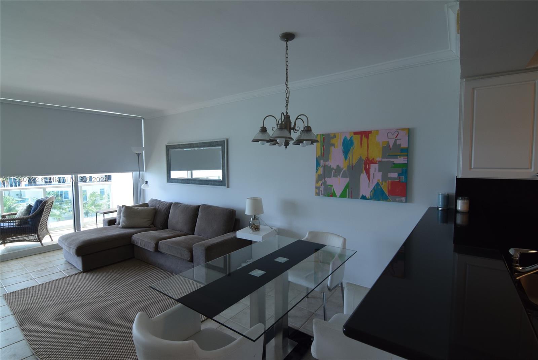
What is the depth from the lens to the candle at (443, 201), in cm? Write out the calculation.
Edge pixels: (443, 193), (442, 210)
Physical size parallel to the image plane ≈ 15.7 cm
Apparent size = √((443 - 442)² + (210 - 193)²) = 17 px
Focal length ≈ 240 px
Depth = focal length × physical size / apparent size = 240 × 15.7 / 17 = 221.6 cm
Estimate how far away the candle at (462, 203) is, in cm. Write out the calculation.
Edge pixels: (462, 196), (462, 212)
Physical size parallel to the image plane ≈ 14.3 cm
Apparent size = 212 - 196 = 16 px
Depth = focal length × physical size / apparent size = 240 × 14.3 / 16 = 214.5 cm
